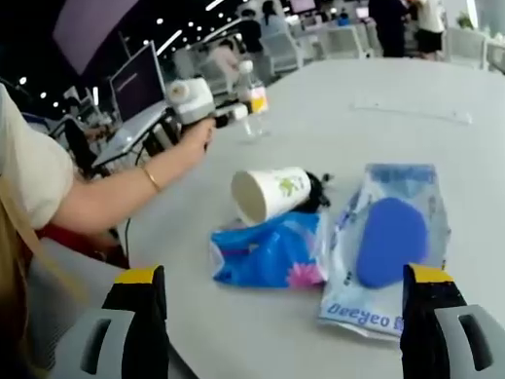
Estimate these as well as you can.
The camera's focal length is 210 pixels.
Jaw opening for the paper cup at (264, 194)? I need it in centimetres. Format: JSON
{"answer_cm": 5.1}

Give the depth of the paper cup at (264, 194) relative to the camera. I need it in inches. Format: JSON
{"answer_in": 8.4}

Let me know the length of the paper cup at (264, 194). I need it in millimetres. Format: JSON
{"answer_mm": 92}

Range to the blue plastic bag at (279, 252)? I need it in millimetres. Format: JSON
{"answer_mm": 197}

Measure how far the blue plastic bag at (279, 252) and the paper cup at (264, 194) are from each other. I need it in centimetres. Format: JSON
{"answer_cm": 6.2}

